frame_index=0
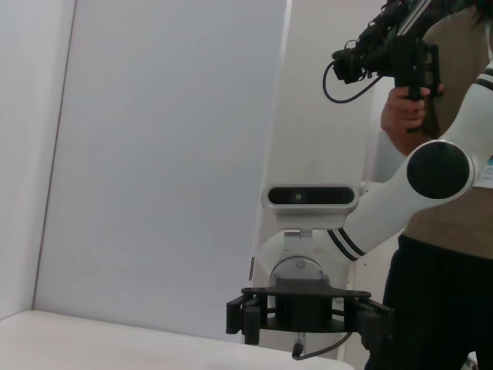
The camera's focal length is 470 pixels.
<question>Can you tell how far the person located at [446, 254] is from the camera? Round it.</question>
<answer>1.03 metres.</answer>
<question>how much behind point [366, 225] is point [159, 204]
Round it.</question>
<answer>0.26 metres.</answer>
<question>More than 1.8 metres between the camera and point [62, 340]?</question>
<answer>No.</answer>
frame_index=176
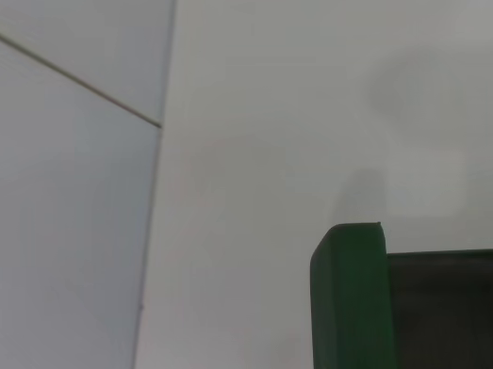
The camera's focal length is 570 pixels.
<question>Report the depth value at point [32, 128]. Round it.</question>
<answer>0.34 metres.</answer>
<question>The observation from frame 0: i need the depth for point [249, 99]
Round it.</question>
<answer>0.82 metres.</answer>
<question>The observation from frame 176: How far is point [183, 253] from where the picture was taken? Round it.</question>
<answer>0.40 metres.</answer>
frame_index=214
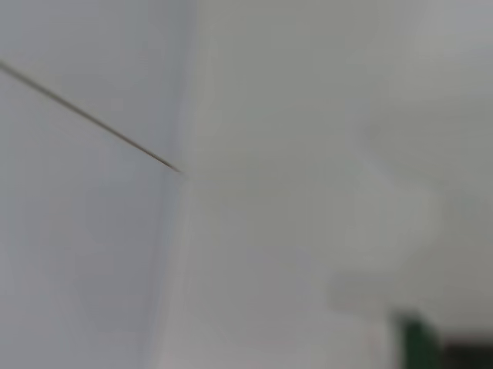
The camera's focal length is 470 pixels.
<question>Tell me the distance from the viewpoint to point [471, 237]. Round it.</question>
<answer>0.33 metres.</answer>
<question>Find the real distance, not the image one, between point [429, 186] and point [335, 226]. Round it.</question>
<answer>0.08 metres.</answer>
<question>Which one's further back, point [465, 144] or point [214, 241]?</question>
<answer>Point [214, 241].</answer>
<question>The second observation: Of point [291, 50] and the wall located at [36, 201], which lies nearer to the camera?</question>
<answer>The wall located at [36, 201].</answer>
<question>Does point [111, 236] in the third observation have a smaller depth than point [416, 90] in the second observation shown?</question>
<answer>No.</answer>
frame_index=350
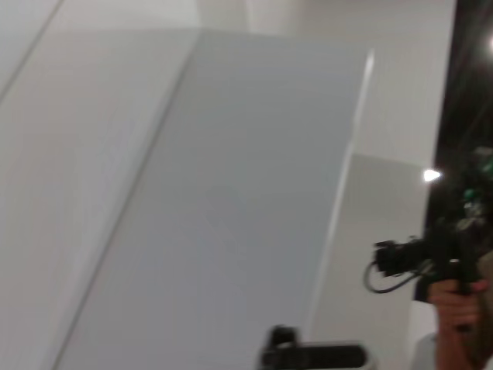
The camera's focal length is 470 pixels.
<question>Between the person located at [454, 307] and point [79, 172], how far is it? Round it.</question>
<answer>0.62 metres.</answer>
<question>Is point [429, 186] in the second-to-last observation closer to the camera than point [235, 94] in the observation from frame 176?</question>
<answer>Yes.</answer>
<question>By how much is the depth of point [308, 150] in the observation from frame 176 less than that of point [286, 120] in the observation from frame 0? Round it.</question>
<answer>1.17 metres.</answer>
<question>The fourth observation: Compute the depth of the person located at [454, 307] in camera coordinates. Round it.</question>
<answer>0.76 metres.</answer>
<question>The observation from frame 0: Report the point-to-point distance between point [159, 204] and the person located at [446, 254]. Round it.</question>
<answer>0.64 metres.</answer>
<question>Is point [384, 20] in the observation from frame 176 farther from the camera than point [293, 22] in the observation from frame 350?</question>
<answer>No.</answer>
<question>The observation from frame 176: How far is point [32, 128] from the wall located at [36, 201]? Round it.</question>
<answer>0.04 metres.</answer>
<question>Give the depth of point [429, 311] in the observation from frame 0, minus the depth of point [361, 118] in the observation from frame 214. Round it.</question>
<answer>0.65 metres.</answer>
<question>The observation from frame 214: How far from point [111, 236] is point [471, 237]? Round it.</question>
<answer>0.28 metres.</answer>
